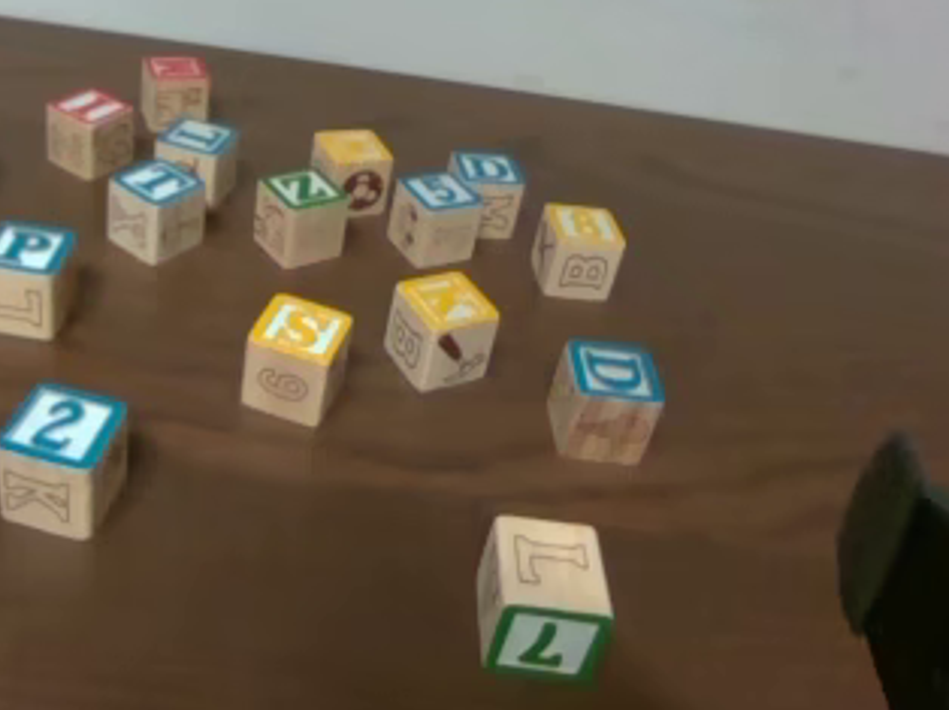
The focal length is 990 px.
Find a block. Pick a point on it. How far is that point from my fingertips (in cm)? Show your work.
Where the fingertips would meet: pixel (339, 576), depth ≈ 9.5 cm
Block: pixel (64, 436), depth ≈ 28.3 cm
Ahead = object depth − fingertip depth = 28.3 − 9.5 = 18.8 cm
Right of the fingertips ≈ -8.0 cm
Down from the fingertips ≈ 2.9 cm
Total distance = √(ahead² + right² + down²) = √(18.8² + (-8.0)² + 2.9²) = 20.6 cm
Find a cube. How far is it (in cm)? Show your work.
Position in the image: (542, 566)
Edges: (545, 521), (545, 678)
Size in pixels = 678 − 521 = 157 px
Actual size ≈ 4.2 cm
Depth = focal length × actual size ÷ size in pixels = 990 × 4.2 ÷ 157 = 26.5 cm
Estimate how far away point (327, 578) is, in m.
0.292
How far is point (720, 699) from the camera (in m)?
0.276
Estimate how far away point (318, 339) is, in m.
0.336
